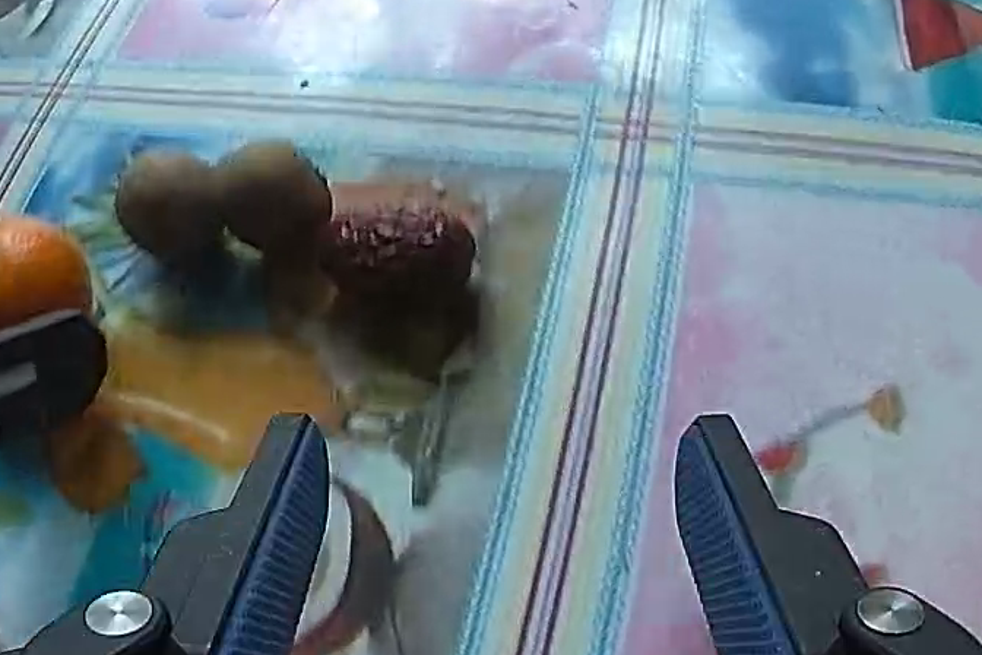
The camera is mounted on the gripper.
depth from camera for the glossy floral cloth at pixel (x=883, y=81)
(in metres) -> Depth: 0.179 metres.
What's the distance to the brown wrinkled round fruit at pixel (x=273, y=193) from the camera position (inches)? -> Roughly 6.4 inches from the viewpoint.
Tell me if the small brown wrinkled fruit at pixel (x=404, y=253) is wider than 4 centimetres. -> nope
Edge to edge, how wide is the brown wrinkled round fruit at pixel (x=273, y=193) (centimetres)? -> Close to 2.1 centimetres.
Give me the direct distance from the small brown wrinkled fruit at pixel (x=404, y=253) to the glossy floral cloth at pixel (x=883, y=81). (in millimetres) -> roughly 108 millimetres
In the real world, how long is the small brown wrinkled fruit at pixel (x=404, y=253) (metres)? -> Maybe 0.028 metres.
